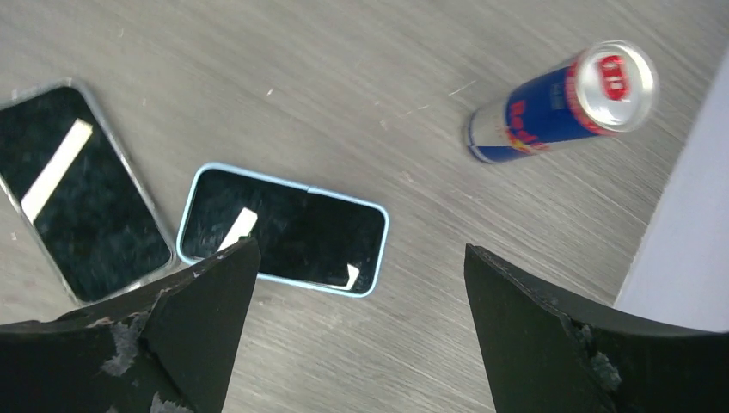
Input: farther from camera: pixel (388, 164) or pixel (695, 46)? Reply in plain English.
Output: When pixel (388, 164) and pixel (695, 46) are compared by camera distance, the farther is pixel (695, 46).
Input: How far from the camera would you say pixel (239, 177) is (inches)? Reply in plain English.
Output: Pixel (239, 177) is at a depth of 11in.
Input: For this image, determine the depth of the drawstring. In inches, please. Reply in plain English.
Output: No drawstring in view, so I can't say.
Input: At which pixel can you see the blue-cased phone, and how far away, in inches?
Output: (362, 249), 12in
